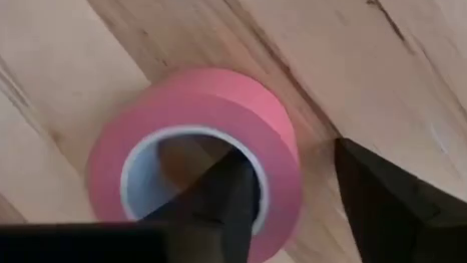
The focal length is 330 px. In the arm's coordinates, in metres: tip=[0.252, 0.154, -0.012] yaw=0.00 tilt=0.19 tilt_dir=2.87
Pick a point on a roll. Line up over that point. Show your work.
Roll: pixel (209, 102)
Going straight down, the gripper lands at: (302, 150)
Gap right in the image ≈ -0.022 m
Gap up in the image ≈ 0.023 m
Image right, in the arm's axes = (cos(yaw), sin(yaw)) = (cos(0.00), sin(0.00)) = (1.000, 0.000)
Image up, in the arm's axes = (-sin(yaw), cos(yaw)) = (0.000, 1.000)
Move = gap right * image right + gap up * image up = -0.022 * (1.000, 0.000) + 0.023 * (0.000, 1.000) = (-0.022, 0.023) m
New position = tip + move = (0.252, 0.154) + (-0.022, 0.023) = (0.230, 0.177) m
Length of the move = sqrt((-0.022)^2 + 0.023^2) = 0.032 m
Lined up before moving (within 0.02 m)? 0.032 >= 0.02, so no
